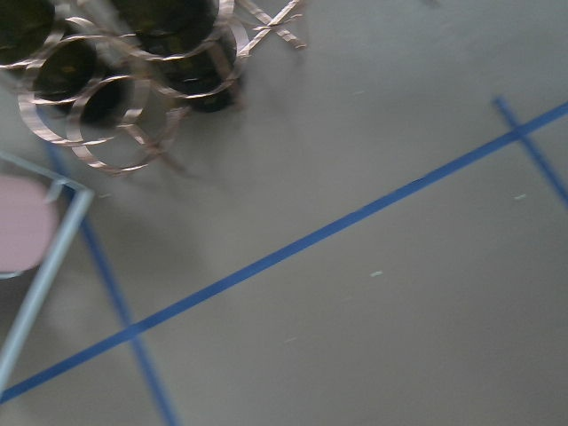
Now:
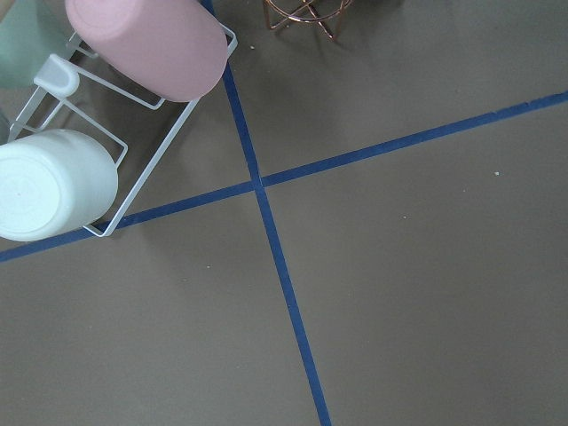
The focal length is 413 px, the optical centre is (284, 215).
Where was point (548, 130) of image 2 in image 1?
[419, 216]
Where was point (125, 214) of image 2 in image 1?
[2, 389]
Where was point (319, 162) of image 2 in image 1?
[191, 296]
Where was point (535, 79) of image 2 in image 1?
[393, 168]
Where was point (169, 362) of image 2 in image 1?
out of view
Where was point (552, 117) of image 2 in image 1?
[419, 202]
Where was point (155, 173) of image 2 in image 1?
[28, 340]
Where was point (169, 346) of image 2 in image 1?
out of view
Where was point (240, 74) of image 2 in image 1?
[101, 223]
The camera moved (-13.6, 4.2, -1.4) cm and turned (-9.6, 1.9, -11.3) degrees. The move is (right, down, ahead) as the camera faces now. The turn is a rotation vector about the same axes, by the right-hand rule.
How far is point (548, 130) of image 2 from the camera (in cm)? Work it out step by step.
In image 1: (419, 216)
Lens distortion: small
Corrected for the turn = (419, 216) rotated by (9.6, -1.9, 11.3) degrees = (409, 172)
Parallax in x = 409 - 548 = -139 px
Pixels from centre = 409 - 284 = 125 px
Depth = (focal length · move right - pixels from centre · move ahead) / parallax = (413 · (-13.6) - 125 · (-1.4)) / (-139) = (-5616.8 - (-175)) / (-139) = -5441.8 / (-139) = 39.1 cm
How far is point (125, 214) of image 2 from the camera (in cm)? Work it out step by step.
In image 1: (2, 389)
Lens distortion: small
Corrected for the turn = (2, 389) rotated by (9.6, -1.9, 11.3) degrees = (-27, 258)
Parallax in x = -27 - 125 = -152 px
Pixels from centre = -27 - 284 = -311 px
Depth = (focal length · move right - pixels from centre · move ahead) / parallax = (413 · (-13.6) - (-311) · (-1.4)) / (-152) = (-5616.8 - 435.4) / (-152) = -6052.2 / (-152) = 39.8 cm
